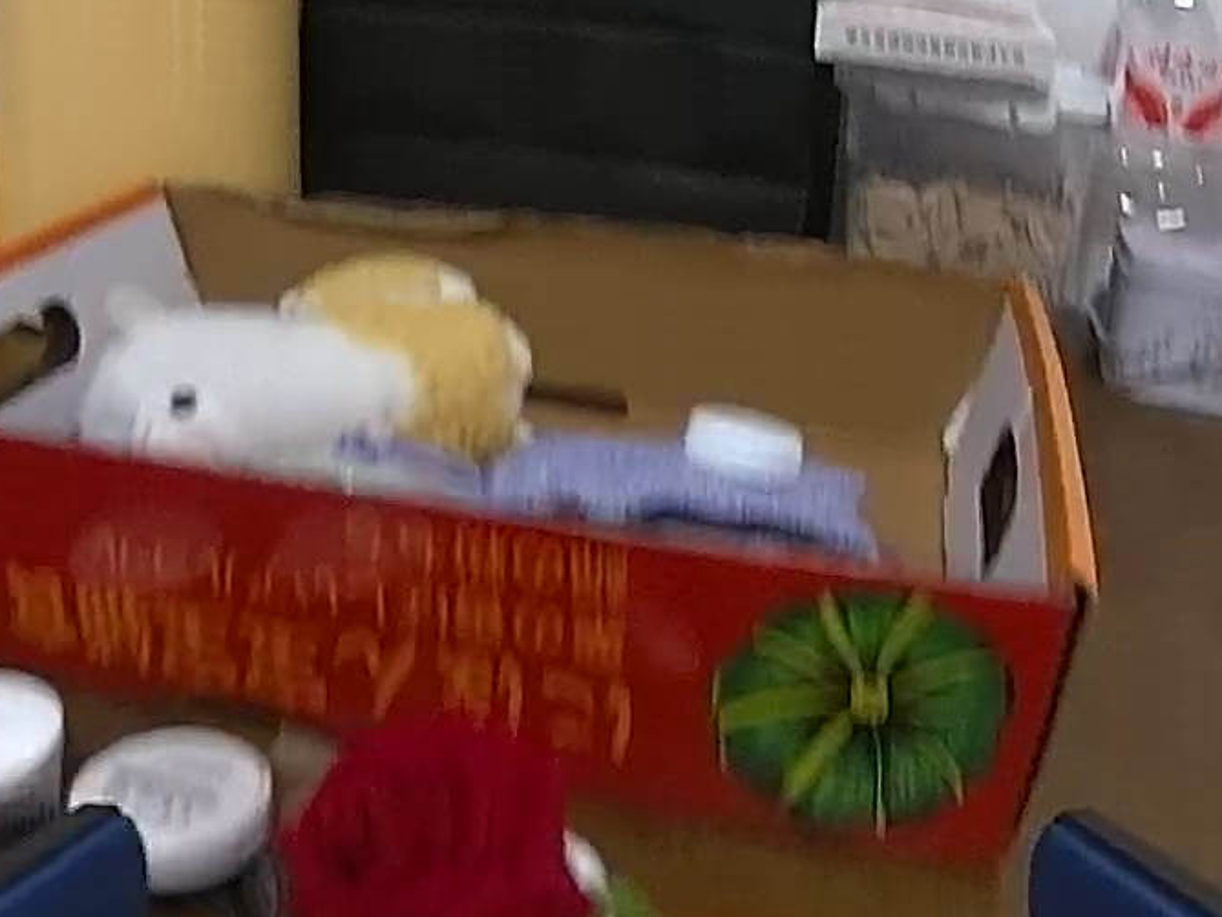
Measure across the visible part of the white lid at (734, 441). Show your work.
Actual span ≈ 3.0 cm
Edge pixels: (685, 428), (802, 459)
Span in pixels = √((802 − 685)² + (459 − 428)²) = 121 px
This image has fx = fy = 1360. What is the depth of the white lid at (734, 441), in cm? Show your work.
Depth = focal length × actual span / span in pixels = 1360 × 3.0 / 121 = 33.7 cm
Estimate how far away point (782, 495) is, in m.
0.33
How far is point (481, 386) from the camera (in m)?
0.36
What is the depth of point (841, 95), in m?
0.58
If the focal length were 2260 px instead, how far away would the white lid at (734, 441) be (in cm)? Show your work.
Depth = focal length × actual span / span in pixels = 2260 × 3.0 / 121 = 56.0 cm
